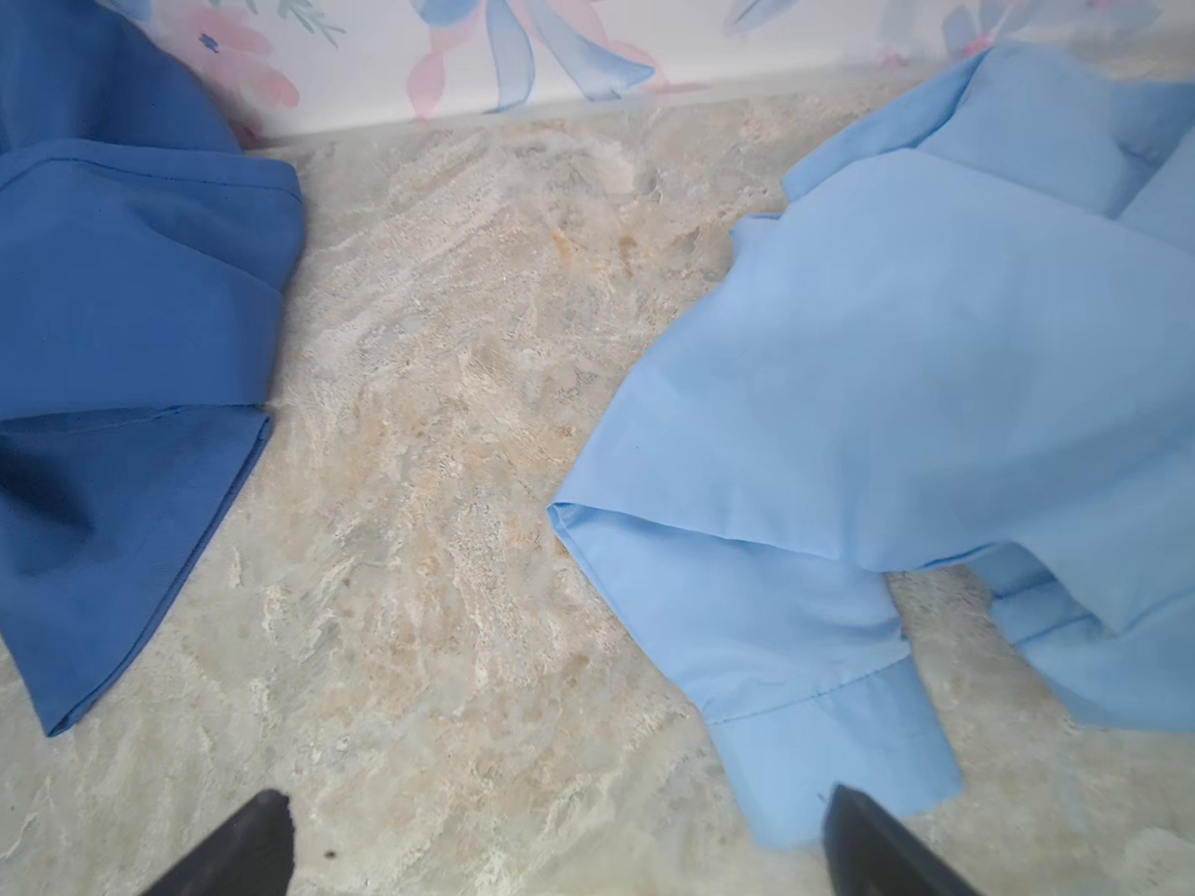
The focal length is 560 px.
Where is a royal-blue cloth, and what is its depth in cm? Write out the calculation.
Location: (1039, 360)
Edges: (925, 85), (1076, 719)
Span in the image = √((1076 - 925)² + (719 - 85)²) = 652 px
Real span ≈ 25.7 cm
Distance from the camera = focal length × real span / span in the image = 560 × 25.7 / 652 = 22.1 cm
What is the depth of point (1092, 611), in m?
0.176
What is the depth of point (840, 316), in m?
0.249
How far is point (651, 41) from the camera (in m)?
0.378
